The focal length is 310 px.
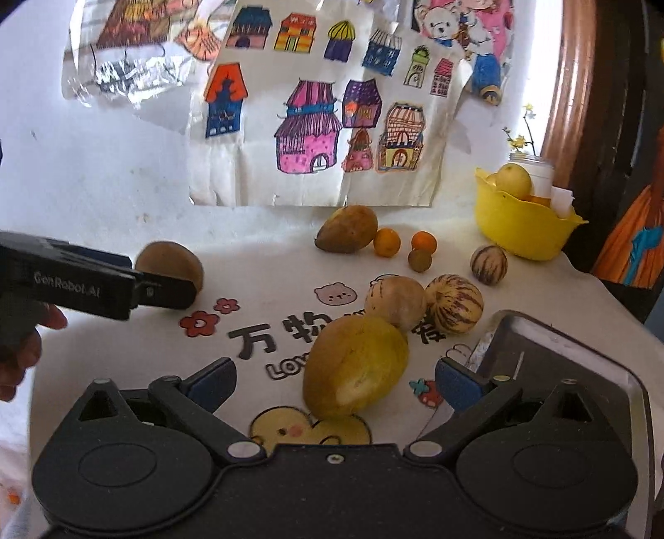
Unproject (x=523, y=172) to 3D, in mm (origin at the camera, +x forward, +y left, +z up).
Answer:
(349, -258, 156)

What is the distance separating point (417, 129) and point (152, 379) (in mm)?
419

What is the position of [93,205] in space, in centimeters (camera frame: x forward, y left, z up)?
(23.7, 24.8, 8.3)

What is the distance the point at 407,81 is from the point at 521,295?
0.311 m

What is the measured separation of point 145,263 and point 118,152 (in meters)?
0.133

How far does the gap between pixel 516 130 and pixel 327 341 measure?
1.763 ft

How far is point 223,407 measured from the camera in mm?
165

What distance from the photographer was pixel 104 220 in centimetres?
25.2

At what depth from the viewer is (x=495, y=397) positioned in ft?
0.241

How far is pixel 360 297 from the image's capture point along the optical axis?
28.5cm

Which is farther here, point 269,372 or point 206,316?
point 206,316

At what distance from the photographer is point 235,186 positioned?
295 millimetres

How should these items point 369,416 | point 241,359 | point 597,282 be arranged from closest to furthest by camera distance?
point 369,416 < point 241,359 < point 597,282

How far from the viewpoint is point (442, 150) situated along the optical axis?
1.416ft

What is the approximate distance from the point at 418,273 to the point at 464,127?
28.6 cm

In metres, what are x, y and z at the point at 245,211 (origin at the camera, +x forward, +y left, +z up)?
(0.335, 0.102, 0.085)

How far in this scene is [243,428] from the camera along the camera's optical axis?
15.6 centimetres

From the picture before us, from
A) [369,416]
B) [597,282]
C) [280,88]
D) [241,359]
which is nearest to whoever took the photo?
[369,416]

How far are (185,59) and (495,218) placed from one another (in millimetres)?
451

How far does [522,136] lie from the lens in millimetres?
435

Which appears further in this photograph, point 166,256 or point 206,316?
point 206,316

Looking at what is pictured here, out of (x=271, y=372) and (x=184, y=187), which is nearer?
(x=271, y=372)

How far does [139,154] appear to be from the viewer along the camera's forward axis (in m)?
0.240
